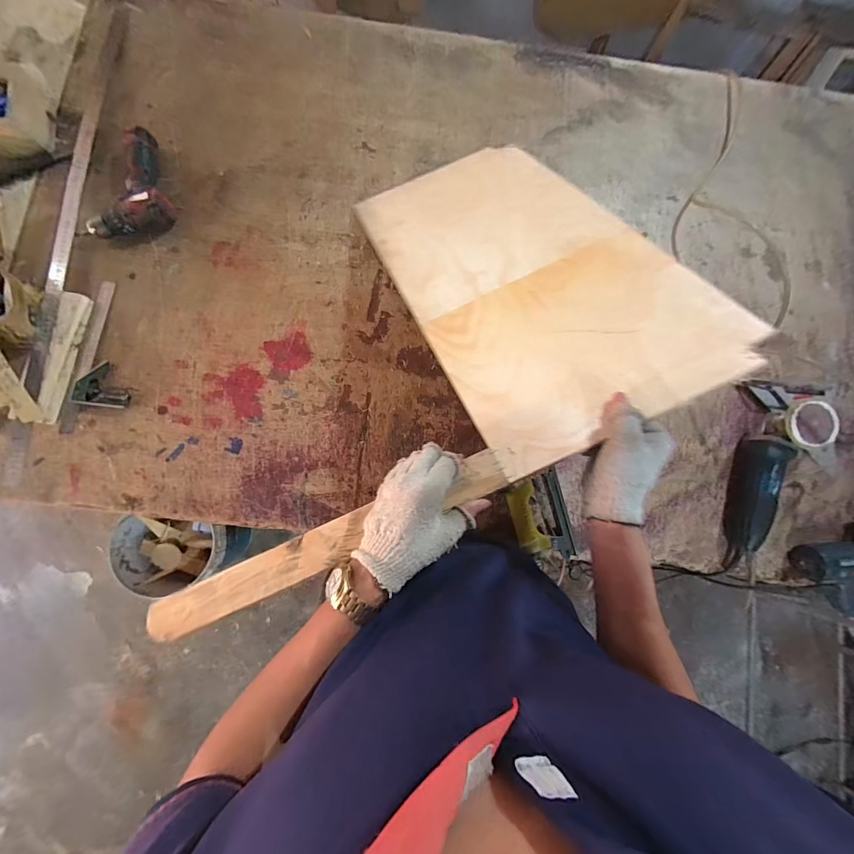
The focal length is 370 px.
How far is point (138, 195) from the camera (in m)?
0.65
